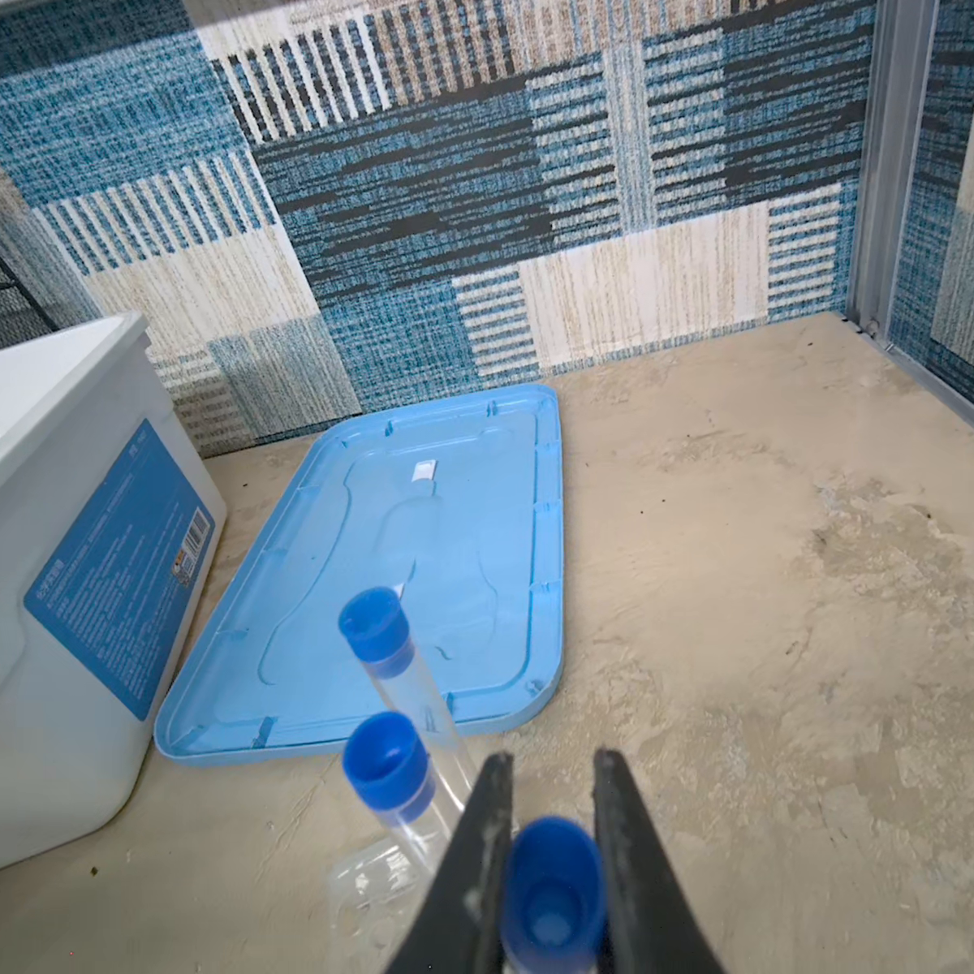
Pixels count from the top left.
Is the blue lid located at column 386, row 752 thinner than 3 centimetres across? Return a boolean.
true
Relative to the blue cap located at column 376, row 627, where is the blue lid located at column 386, row 752 along the camera's left/right, up/down and forward/back axes? Answer in cm. Use signs: + is right and down and forward.
(1.0, 1.9, -2.5)
Given a 3 centimetres finger opening, is the blue cap located at column 376, row 627 too wide? Return a boolean.
false
